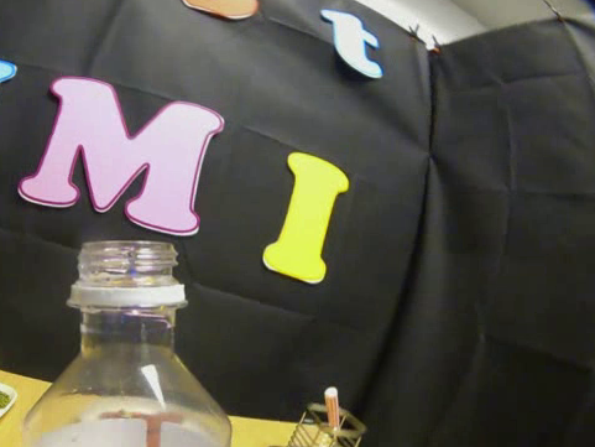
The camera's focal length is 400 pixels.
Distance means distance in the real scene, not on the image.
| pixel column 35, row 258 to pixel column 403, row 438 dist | 900 mm. |
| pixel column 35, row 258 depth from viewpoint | 591 mm. |
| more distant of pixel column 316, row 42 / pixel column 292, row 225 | Pixel column 316, row 42. |
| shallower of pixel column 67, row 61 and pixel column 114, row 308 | Pixel column 114, row 308. |
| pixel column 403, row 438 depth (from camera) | 799 mm. |
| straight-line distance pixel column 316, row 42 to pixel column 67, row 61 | 605 mm. |
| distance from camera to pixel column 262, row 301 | 790 mm. |
